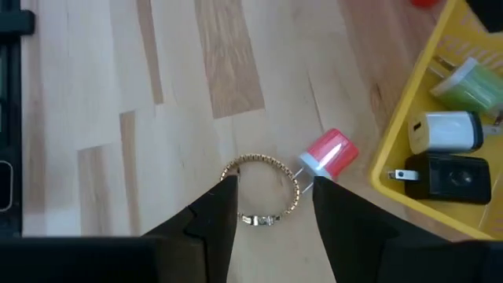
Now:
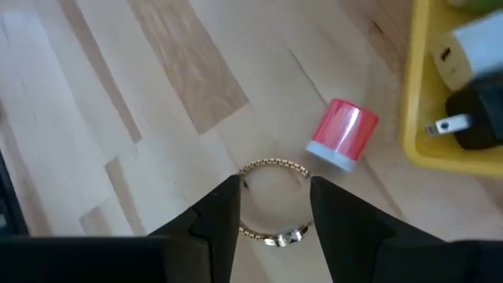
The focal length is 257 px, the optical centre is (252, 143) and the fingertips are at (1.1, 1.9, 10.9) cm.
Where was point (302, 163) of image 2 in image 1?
[291, 167]
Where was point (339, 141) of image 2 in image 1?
[326, 160]
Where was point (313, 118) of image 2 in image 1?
[310, 137]
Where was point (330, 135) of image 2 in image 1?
[322, 153]
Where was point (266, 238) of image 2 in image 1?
[243, 215]
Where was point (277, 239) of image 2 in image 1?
[253, 219]
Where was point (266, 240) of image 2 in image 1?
[243, 218]
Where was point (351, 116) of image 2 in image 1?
[341, 145]
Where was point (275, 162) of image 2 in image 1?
[270, 160]
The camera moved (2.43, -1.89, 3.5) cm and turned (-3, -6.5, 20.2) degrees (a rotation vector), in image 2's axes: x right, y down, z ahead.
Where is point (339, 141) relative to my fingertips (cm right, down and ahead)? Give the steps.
Same point in image 1: (326, 160)
Lens distortion: small
With the camera's turn undone = (326, 160) rotated by (3, 6.5, -20.2) degrees = (357, 114)
Disparity in y = 114 - 141 = -27 px
Pixels from centre = 114 - 143 = -29 px
Depth = (focal length × move down - pixels from centre × move ahead) / disparity = (257 × (-1.89) - (-29) × 3.5) / (-27) = (-485.73 - (-101.5)) / (-27) = -384.23 / (-27) = 14.2 cm
Right of the camera = (x - centre x) × depth / focal length = (339 - 252) × 14.2 / 257 = 4.8 cm
Down from the camera = (y - centre y) × depth / focal length = (141 - 143) × 14.2 / 257 = -0.1 cm
From the fingertips = (right, down, depth) - fingertips = (4.8, -0.1, 14.2) - (1.1, 1.9, 10.9) = (3.7, -2.0, 3.3) cm
Between the fingers? no
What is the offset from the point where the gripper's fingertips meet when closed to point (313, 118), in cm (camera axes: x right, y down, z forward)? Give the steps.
Same point in image 1: (310, 137)
Lens distortion: small
With the camera's turn undone = (310, 137) rotated by (3, 6.5, -20.2) degrees = (333, 98)
Disparity in x = 333 - 313 = 20 px
Pixels from centre = 333 - 252 = 81 px
Depth = (focal length × move right - pixels from centre × move ahead) / disparity = (257 × 2.43 - 81 × 3.5) / 20 = (624.51 - 283.5) / 20 = 341.01 / 20 = 17.1 cm
Right of the camera = (x - centre x) × depth / focal length = (313 - 252) × 17.1 / 257 = 4.1 cm
Down from the camera = (y - centre y) × depth / focal length = (118 - 143) × 17.1 / 257 = -1.7 cm
From the fingertips = (right, down, depth) - fingertips = (4.1, -1.7, 17.1) - (1.1, 1.9, 10.9) = (3.0, -3.6, 6.2) cm
Between the fingers? no
